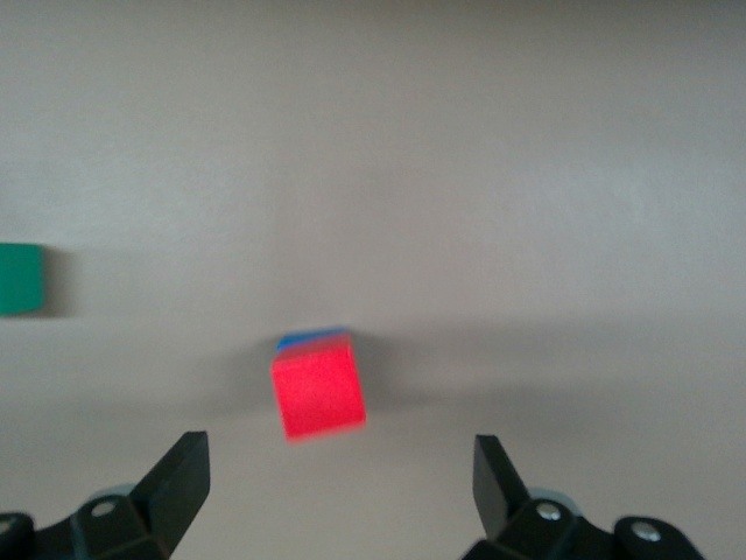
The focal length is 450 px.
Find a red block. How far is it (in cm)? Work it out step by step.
Location: (318, 387)
Opposite edges: (274, 391), (358, 373)
Size in the image = sqrt((358 - 274)^2 + (391 - 373)^2) = 86 px
Physical size ≈ 5.1 cm
Distance from the camera = focal length * physical size / size in the image = 450 * 5.1 / 86 = 26.7 cm
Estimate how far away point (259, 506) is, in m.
0.362
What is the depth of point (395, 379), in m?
0.366
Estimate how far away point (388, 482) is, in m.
0.369
